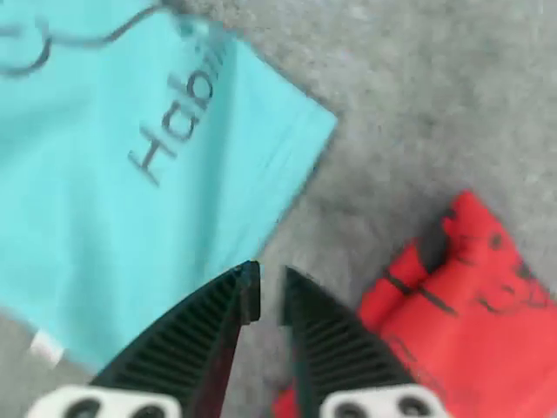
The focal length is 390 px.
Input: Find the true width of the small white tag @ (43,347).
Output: about 1 cm
